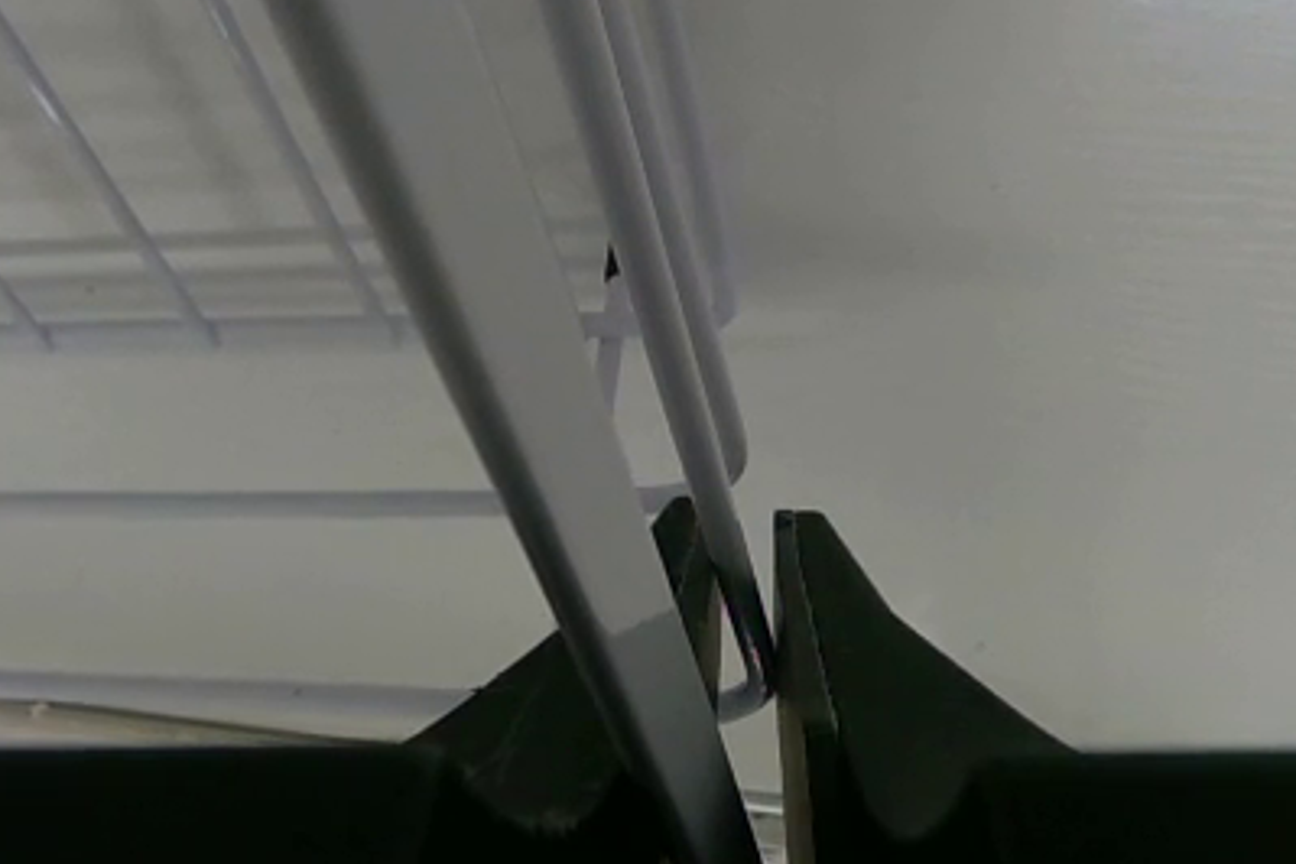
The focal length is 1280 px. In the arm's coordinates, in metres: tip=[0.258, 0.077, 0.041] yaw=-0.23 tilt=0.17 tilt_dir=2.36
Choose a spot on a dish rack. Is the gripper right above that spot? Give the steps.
Dish rack: at (384, 216)
Going straight down, the gripper lands at: (792, 216)
Offset right in the picture: about -0.010 m
Offset up in the picture: about 0.081 m
Picture right, in the arm's axes = (cos(yaw), sin(yaw)) = (cos(-0.23), sin(-0.23)) = (0.974, -0.228)
Picture up, in the arm's axes = (-sin(yaw), cos(yaw)) = (0.228, 0.974)
Move = offset right * picture right + offset up * picture up = -0.010 * (0.974, -0.228) + 0.081 * (0.228, 0.974) = (0.009, 0.081) m
Target = tip + move = (0.258, 0.077) + (0.009, 0.081) = (0.267, 0.158) m
Distance to move = sqrt(0.009^2 + 0.081^2) = 0.081 m
Lined up (within 0.02 m)? 0.081 >= 0.02, so no
